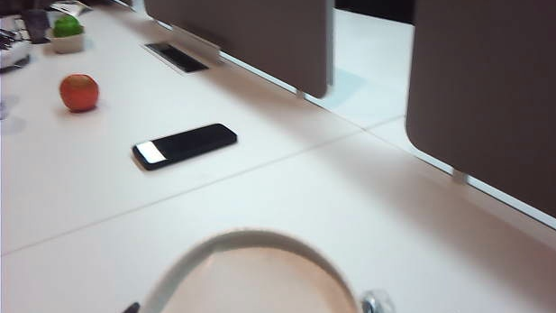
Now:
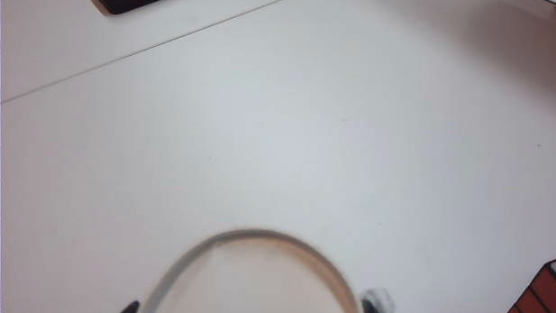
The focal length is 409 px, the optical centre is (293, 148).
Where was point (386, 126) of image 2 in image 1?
hidden
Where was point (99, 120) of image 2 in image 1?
[137, 246]
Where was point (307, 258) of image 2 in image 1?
moved
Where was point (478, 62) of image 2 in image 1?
[396, 215]
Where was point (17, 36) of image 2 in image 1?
[78, 184]
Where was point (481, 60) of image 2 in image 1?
[398, 213]
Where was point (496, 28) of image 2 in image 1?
[411, 191]
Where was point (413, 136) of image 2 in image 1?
[348, 263]
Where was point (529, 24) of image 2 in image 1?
[433, 189]
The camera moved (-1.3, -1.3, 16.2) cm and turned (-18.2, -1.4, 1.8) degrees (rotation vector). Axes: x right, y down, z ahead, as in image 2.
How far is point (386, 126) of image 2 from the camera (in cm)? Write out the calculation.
Same point in image 1: hidden, so can't triangulate
Depth ≈ 29.4 cm
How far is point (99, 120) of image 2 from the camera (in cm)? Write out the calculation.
Same point in image 1: (137, 246)
Lens distortion: small
With the camera's turn undone = (137, 246) rotated by (18.2, 1.4, -1.8) degrees = (153, 118)
Disparity in x = 153 − 99 = 54 px
Pixels from centre = 153 − 293 = -140 px
Depth = (focal length × move right − pixels from centre × move ahead) ÷ disparity = (409 × (-1.3) − (-140) × 16.2) ÷ 54 = (-531.7 − (-2268)) ÷ 54 = 1736.3 ÷ 54 = 32.2 cm
